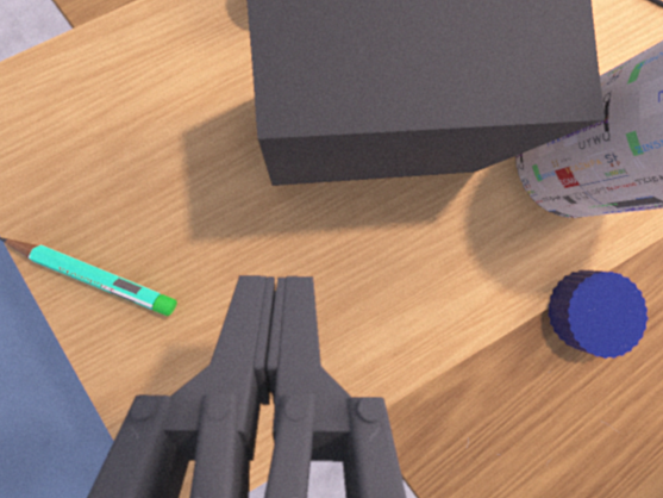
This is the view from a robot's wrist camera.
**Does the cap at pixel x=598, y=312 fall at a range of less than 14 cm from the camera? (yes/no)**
No.

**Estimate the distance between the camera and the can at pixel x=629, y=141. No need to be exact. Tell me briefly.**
Looks like 14 cm.

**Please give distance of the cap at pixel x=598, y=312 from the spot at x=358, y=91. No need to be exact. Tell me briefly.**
It's about 19 cm.

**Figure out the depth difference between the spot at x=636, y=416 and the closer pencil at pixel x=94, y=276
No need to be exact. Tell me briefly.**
I'd say 5 cm.

